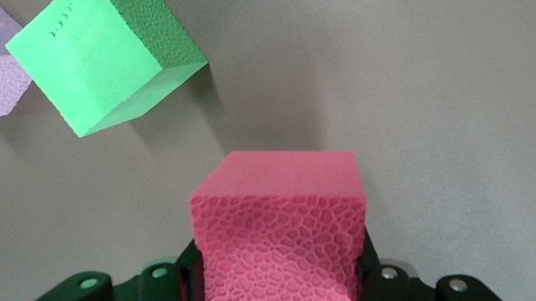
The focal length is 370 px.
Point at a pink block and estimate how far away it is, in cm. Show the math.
Pixel: (278, 215)
Edges: (196, 244), (362, 244)
Apparent size = 362 - 196 = 166 px
True size ≈ 5.9 cm
Distance from the camera = focal length · true size / apparent size = 370 · 5.9 / 166 = 13.2 cm
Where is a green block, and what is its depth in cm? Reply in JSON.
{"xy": [107, 50], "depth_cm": 18.3}
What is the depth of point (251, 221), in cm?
12.7
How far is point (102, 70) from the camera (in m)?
0.185
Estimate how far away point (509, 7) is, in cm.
21.0
